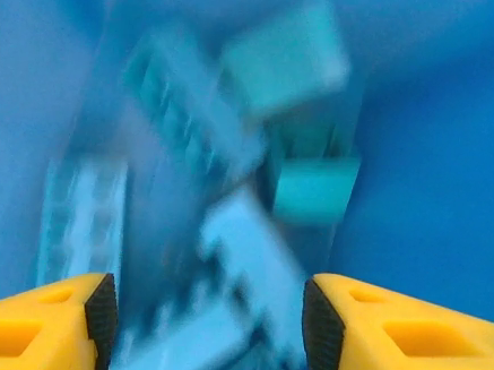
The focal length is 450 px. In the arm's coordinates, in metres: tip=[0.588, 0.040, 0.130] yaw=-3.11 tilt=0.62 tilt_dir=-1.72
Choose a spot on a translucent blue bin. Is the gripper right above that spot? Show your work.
Translucent blue bin: pixel (481, 84)
Going straight down, the gripper lands at: (183, 247)
Offset right in the image ≈ 0.081 m
Offset up in the image ≈ 0.051 m
Image right, in the arm's axes = (cos(yaw), sin(yaw)) = (cos(-3.11), sin(-3.11)) = (-1.000, -0.032)
Image up, in the arm's axes = (-sin(yaw), cos(yaw)) = (0.032, -1.000)
Move = offset right · image right + offset up · image up = 0.081 · (-1.000, -0.032) + 0.051 · (0.032, -1.000) = (-0.079, -0.054) m
Goal = tip + move = (0.588, 0.040) + (-0.079, -0.054) = (0.509, -0.014) m
Distance to move = √((-0.079)² + (-0.054)²) = 0.096 m
Lined up (within 0.02 m)? 0.096 ≥ 0.02, so no
